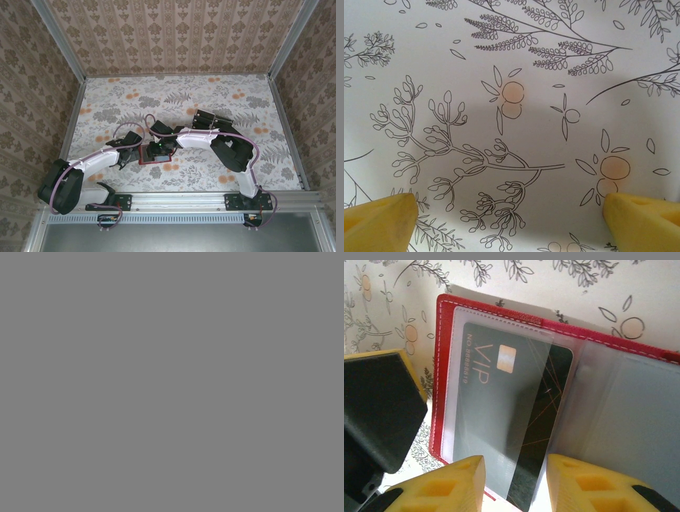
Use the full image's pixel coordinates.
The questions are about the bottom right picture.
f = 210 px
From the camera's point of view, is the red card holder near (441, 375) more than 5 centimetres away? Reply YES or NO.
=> YES.
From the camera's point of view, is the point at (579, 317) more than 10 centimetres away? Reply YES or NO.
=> NO.
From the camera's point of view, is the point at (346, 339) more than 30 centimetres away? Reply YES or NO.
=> NO.
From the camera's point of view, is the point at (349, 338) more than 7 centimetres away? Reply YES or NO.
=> YES.
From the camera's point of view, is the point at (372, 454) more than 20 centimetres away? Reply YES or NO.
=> NO.
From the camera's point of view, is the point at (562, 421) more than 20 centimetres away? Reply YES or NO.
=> NO.
